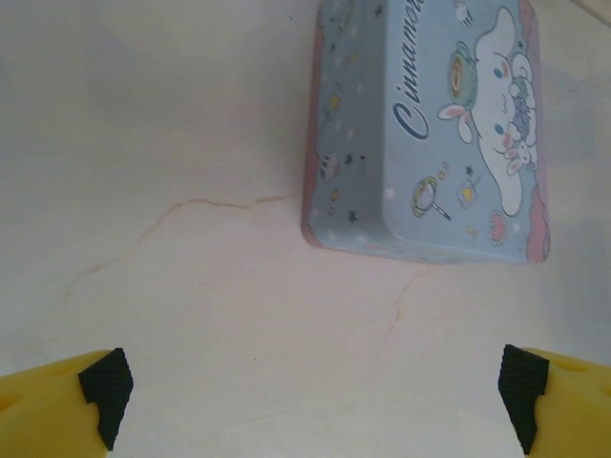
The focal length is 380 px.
In this picture, how far from the camera is pixel (x=353, y=80) in centimeters? Just the number.
19.6
Which object lies further away from the lens, pixel (x=573, y=138) or pixel (x=181, y=340)?
pixel (x=573, y=138)
Check whether the distance from the camera to pixel (x=514, y=100) is below 50 centimetres. (yes/no)
Yes
Pixel (x=369, y=252) and pixel (x=585, y=331): which one is nearer to the camera?
pixel (x=369, y=252)
depth of pixel (x=553, y=426)
Use centimeters. Just the number.
7.5
Between pixel (x=353, y=80) and pixel (x=514, y=100), how far is it in centimeters? Just the number.
9.9
